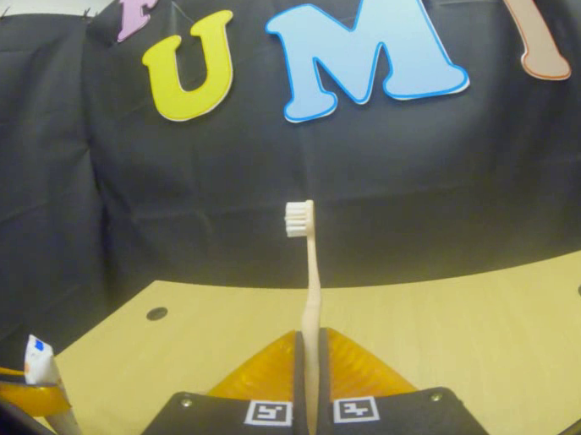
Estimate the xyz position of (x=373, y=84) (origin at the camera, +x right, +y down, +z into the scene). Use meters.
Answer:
(0.144, -0.267, 0.410)

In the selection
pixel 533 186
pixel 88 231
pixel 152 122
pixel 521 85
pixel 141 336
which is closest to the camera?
pixel 521 85

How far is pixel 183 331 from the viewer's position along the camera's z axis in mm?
437

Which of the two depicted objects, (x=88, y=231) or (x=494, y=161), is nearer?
(x=494, y=161)

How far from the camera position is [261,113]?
512mm

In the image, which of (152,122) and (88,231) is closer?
(152,122)

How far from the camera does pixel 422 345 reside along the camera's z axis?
1.010 feet

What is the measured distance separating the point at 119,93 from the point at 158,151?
30.9cm

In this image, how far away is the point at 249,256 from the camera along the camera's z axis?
632 mm

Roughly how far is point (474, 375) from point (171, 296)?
2.011 feet

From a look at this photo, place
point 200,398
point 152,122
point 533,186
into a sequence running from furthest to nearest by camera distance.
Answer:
point 152,122 > point 533,186 > point 200,398

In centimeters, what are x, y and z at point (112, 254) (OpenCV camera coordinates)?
(-62.5, 15.3, 79.4)

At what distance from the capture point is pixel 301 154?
1.658 feet

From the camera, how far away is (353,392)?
0.077 meters

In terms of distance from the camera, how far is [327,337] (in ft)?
0.413

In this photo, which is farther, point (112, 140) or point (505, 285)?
point (112, 140)

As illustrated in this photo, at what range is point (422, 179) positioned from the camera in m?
0.431

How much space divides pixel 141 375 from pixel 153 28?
98.6 cm

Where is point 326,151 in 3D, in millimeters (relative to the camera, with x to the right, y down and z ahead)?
(66, -138, 484)

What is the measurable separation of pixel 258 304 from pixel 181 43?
0.745 m

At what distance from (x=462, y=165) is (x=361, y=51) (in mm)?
295

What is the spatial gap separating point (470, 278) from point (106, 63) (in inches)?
49.39

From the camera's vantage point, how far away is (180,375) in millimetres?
323
